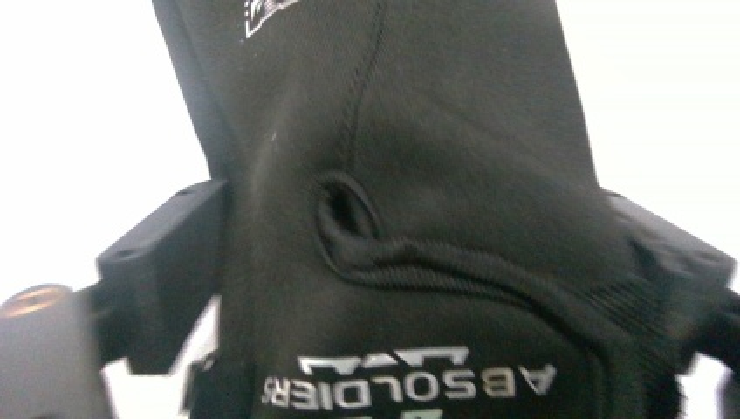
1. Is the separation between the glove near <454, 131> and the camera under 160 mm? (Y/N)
Y
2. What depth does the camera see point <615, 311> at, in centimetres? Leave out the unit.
7
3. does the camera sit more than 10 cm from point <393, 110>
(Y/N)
N
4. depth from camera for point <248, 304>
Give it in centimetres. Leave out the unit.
8
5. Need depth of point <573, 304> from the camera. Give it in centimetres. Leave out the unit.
7
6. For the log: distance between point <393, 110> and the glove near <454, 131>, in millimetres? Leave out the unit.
13
